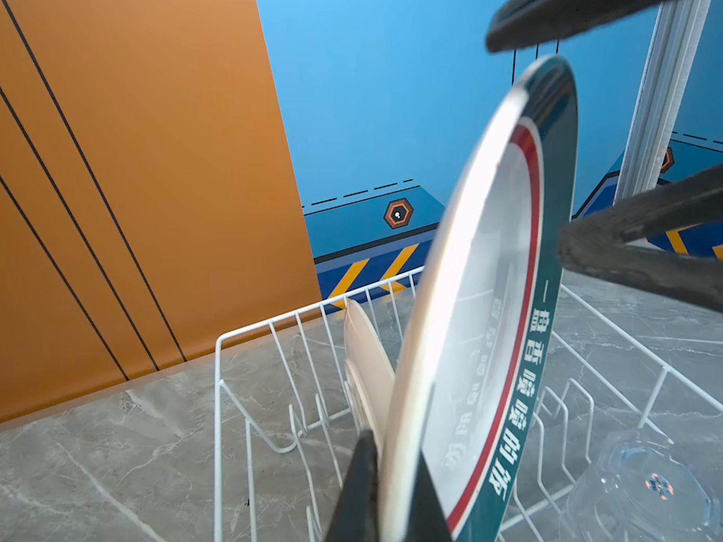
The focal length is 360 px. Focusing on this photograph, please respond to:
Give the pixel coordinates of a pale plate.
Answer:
(366, 370)

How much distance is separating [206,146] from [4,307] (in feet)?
0.920

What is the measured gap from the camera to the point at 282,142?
1.413ft

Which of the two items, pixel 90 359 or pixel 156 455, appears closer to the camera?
pixel 156 455

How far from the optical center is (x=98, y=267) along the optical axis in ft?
1.453

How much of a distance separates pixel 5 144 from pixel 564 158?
19.00 inches

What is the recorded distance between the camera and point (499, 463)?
0.636 ft

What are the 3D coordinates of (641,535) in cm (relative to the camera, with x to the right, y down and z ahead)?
(15.2, 13.3, 19.3)

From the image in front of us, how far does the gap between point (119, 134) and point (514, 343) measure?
41.7 centimetres

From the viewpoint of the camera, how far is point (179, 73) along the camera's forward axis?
1.211 feet

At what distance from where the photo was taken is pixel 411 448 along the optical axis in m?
0.067

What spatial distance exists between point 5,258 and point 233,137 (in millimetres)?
264

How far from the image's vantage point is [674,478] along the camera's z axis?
20.6 cm

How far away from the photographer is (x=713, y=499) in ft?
0.640

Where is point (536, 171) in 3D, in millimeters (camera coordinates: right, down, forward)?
(81, -43, 157)

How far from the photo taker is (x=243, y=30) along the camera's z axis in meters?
0.365

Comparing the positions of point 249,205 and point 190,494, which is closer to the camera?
point 190,494

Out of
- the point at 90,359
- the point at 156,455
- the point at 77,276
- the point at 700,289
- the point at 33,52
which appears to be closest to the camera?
the point at 700,289
